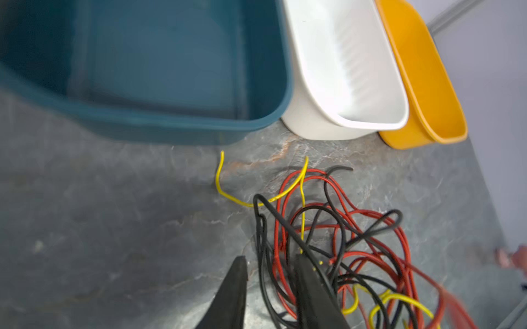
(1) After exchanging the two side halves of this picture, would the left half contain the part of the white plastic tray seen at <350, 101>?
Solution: Yes
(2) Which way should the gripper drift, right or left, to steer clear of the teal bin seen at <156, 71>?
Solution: Right
